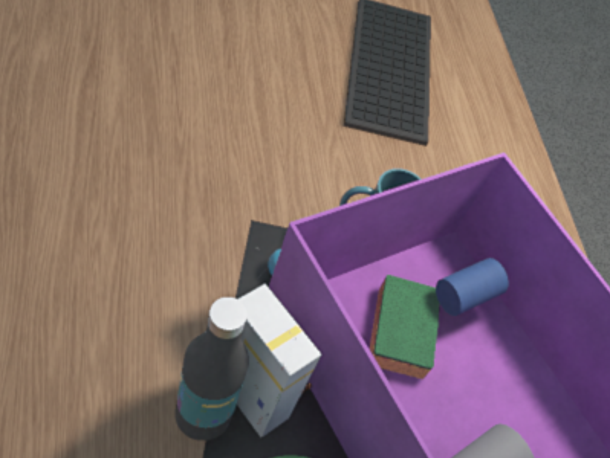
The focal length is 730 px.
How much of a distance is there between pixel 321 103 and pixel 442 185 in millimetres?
314

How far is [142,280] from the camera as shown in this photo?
87.1cm

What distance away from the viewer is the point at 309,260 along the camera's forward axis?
73.2 centimetres

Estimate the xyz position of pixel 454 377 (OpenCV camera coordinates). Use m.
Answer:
(0.182, 0.181, 0.874)

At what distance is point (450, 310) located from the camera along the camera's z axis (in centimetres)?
87.3

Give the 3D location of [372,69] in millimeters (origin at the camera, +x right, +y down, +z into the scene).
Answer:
(106, -252, 1141)

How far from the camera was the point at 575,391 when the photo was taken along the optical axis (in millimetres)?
879

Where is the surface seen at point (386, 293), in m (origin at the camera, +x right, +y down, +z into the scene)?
(0.099, 0.079, 0.882)

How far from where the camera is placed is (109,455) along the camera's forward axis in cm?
75.2

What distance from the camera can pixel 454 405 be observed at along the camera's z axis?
2.801 feet

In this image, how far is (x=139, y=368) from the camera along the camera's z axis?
0.810m

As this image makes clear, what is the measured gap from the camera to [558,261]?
0.839 m

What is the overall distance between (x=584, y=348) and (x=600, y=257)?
1095 mm

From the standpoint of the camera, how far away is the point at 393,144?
1.080m
